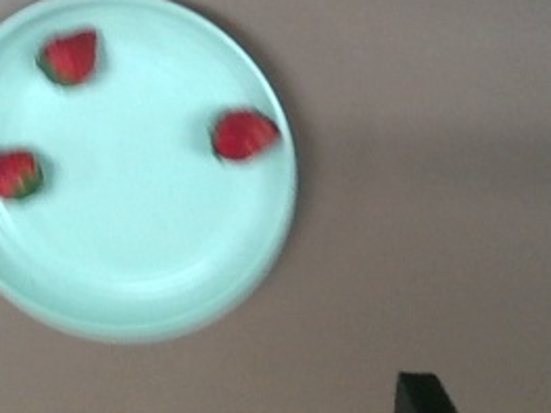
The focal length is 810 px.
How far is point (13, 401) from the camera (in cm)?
51.7
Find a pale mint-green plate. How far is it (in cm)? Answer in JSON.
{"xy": [145, 238], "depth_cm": 47.7}
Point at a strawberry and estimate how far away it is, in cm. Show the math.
Position in the image: (241, 134)
Opposite edges: (211, 134), (278, 134)
Apparent size = 278 − 211 = 67 px
Real size ≈ 3.6 cm
Depth = focal length × real size ÷ apparent size = 810 × 3.6 ÷ 67 = 43.5 cm
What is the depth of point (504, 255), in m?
0.470
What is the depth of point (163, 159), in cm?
46.6
